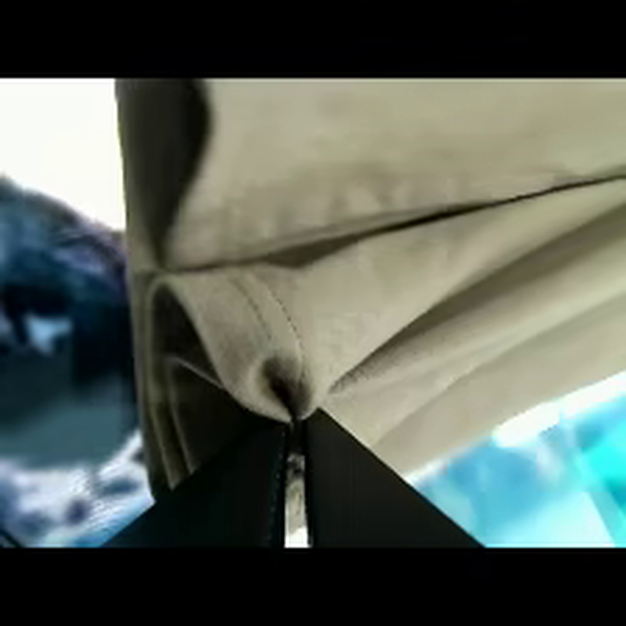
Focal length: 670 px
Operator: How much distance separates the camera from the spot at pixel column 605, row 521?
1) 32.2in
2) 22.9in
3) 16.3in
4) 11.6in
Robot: 3
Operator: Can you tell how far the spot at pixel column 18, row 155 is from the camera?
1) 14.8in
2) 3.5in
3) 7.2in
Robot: 3
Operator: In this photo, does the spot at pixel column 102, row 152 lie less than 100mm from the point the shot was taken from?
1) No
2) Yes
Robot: 1
